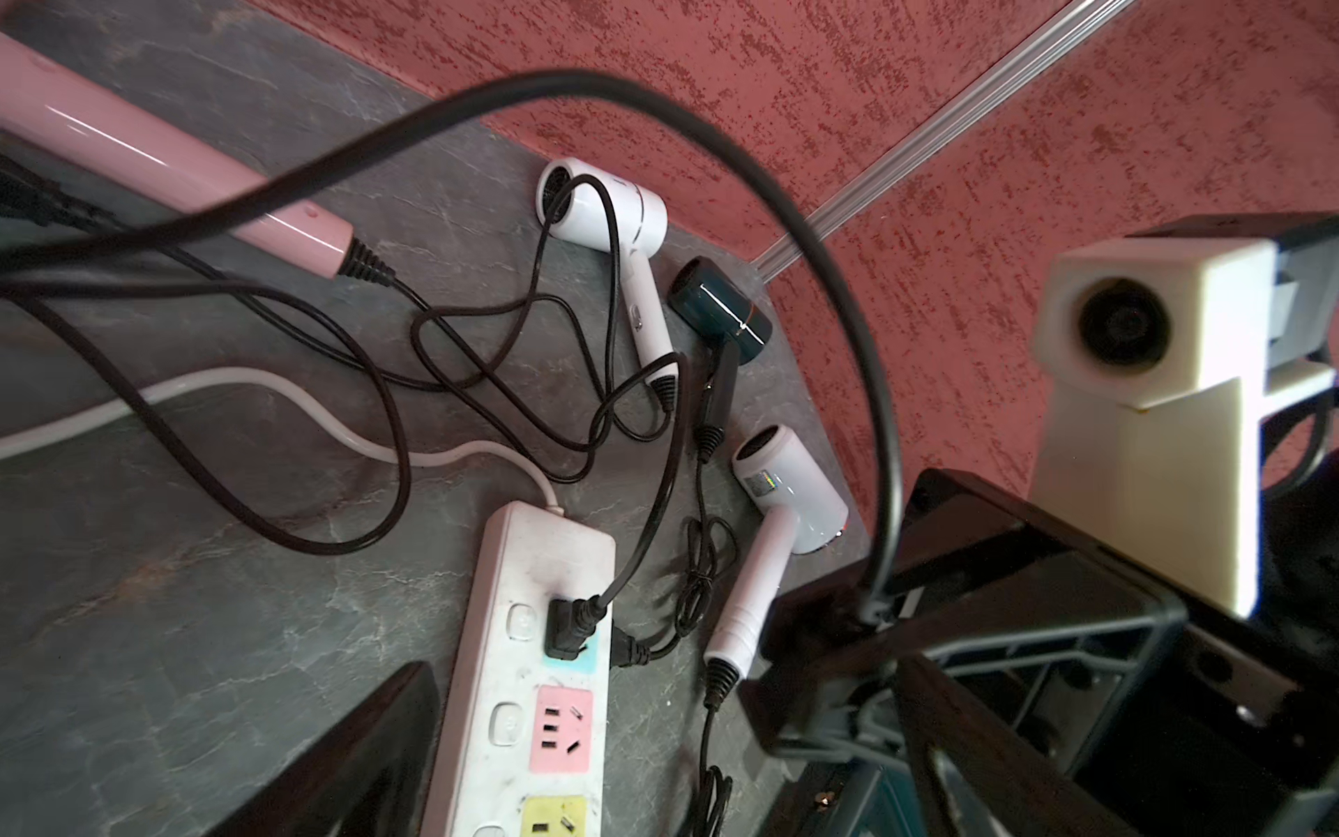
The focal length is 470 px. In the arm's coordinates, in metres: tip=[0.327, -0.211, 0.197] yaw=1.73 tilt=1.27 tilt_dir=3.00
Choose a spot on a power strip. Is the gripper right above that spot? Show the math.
Power strip: pixel (518, 774)
Where the gripper would land: (360, 753)
Offset right in the picture: about 0.059 m
Offset up in the picture: about -0.005 m
Picture right, in the arm's axes = (cos(yaw), sin(yaw)) = (cos(1.73), sin(1.73)) = (-0.159, 0.987)
Picture up, in the arm's axes = (-sin(yaw), cos(yaw)) = (-0.987, -0.159)
Move = offset right * picture right + offset up * picture up = 0.059 * (-0.159, 0.987) + (-0.005) * (-0.987, -0.159) = (-0.004, 0.059) m
Target = tip + move = (0.327, -0.211) + (-0.004, 0.059) = (0.323, -0.152) m
Length of the move = sqrt((-0.004)^2 + 0.059^2) = 0.059 m
Lined up (within 0.02 m)? 0.059 >= 0.02, so no
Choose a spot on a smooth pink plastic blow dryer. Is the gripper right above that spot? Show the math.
Smooth pink plastic blow dryer: pixel (127, 152)
Where the gripper would land: (360, 753)
Offset right in the picture: about -0.175 m
Offset up in the picture: about 0.186 m
Picture right, in the arm's axes = (cos(yaw), sin(yaw)) = (cos(1.73), sin(1.73)) = (-0.159, 0.987)
Picture up, in the arm's axes = (-sin(yaw), cos(yaw)) = (-0.987, -0.159)
Move = offset right * picture right + offset up * picture up = -0.175 * (-0.159, 0.987) + 0.186 * (-0.987, -0.159) = (-0.156, -0.202) m
Target = tip + move = (0.327, -0.211) + (-0.156, -0.202) = (0.171, -0.413) m
Length of the move = sqrt((-0.156)^2 + (-0.202)^2) = 0.255 m
Lined up (within 0.02 m)? 0.255 >= 0.02, so no
